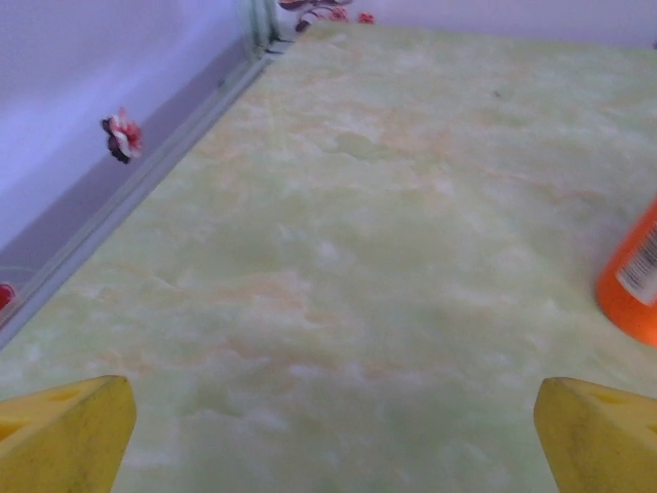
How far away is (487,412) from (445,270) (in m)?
0.074

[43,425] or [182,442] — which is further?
[182,442]

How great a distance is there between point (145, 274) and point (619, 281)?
235 mm

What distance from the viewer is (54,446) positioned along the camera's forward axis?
0.228ft

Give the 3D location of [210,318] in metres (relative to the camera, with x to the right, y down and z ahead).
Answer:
(-0.059, 0.036, 0.201)

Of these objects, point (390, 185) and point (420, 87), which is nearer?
point (390, 185)

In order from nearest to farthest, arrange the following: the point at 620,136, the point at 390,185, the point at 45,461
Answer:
the point at 45,461 → the point at 390,185 → the point at 620,136

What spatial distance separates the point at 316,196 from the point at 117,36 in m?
0.211

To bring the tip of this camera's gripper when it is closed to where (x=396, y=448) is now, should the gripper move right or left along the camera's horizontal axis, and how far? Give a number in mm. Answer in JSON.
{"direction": "right", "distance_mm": 26}

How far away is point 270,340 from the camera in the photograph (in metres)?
0.192

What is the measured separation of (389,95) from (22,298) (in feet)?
0.978

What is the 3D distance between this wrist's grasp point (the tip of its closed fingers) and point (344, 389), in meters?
0.086

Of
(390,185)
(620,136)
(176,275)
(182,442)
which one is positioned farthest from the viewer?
(620,136)

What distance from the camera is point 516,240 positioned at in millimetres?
223

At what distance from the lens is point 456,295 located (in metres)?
0.202

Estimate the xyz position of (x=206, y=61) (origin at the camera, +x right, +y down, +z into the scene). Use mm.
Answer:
(-126, -191, 414)

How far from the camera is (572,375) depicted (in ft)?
0.565

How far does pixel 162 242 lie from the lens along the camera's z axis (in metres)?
0.237

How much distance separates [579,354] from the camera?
178 mm

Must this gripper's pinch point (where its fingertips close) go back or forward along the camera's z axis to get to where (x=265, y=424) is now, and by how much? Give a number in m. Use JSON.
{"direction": "forward", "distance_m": 0.071}

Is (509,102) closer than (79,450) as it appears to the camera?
No

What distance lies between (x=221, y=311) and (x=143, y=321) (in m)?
0.040

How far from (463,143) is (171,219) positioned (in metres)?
0.203

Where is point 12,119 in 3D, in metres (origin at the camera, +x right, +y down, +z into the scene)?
(-0.200, -0.080, 0.252)

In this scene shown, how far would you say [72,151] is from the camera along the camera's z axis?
295 mm

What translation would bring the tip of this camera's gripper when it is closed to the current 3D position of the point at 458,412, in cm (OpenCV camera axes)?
(5.2, 3.9, 7.0)

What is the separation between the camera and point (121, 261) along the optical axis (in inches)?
9.05
